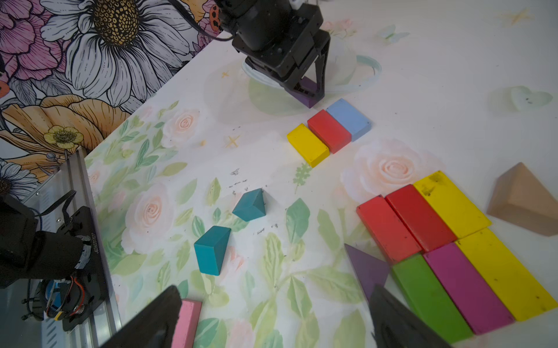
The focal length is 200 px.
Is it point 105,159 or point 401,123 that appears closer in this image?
point 401,123

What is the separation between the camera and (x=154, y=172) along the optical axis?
36.3 centimetres

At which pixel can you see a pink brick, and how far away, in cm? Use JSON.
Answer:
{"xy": [189, 322], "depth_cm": 22.0}

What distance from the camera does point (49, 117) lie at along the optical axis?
1.423ft

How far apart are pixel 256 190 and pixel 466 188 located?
0.231 m

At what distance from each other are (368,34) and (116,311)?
0.559m

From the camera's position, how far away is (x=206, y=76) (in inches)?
17.46

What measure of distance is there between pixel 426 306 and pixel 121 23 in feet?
2.225

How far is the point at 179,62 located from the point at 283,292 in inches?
23.22

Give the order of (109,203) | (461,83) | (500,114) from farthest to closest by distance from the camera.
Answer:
1. (109,203)
2. (461,83)
3. (500,114)

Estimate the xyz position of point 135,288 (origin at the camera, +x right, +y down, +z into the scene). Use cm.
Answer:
(-19.7, 14.2, 27.8)

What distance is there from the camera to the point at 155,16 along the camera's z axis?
45.8 centimetres

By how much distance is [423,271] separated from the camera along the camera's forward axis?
0.565 feet

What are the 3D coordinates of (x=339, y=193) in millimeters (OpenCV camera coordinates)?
(79, 13, 238)

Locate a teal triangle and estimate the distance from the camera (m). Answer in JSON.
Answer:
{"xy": [250, 206], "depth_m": 0.240}

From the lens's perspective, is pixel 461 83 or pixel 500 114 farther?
pixel 461 83

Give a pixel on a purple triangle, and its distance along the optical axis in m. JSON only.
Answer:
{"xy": [366, 269], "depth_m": 0.175}

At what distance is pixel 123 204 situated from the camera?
1.169ft

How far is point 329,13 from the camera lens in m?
0.389

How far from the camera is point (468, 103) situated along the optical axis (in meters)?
0.233

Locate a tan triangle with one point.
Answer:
(526, 204)
